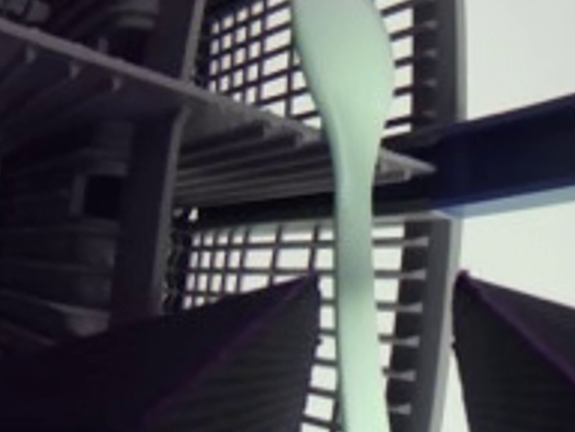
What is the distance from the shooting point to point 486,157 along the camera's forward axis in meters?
0.125

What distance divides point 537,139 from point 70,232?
0.302 feet

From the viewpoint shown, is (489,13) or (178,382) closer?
(178,382)

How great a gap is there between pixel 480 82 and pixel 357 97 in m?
0.244

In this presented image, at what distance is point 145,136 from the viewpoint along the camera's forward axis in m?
0.124

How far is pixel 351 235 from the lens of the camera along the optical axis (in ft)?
0.379

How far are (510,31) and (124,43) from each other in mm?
293

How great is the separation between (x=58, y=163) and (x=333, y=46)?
65 millimetres

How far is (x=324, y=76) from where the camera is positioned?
12.1 centimetres

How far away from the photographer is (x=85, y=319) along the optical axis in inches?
5.09

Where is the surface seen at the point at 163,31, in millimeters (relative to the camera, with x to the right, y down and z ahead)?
(-24, -34, 125)

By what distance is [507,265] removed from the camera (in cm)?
34.7

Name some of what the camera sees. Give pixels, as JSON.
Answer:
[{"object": "pale green spoon", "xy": [360, 208]}]

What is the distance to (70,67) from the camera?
0.347 ft

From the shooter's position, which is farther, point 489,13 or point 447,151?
point 489,13

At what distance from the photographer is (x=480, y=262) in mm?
334

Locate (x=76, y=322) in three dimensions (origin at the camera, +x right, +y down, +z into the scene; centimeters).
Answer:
(-4.2, 2.2, 13.0)
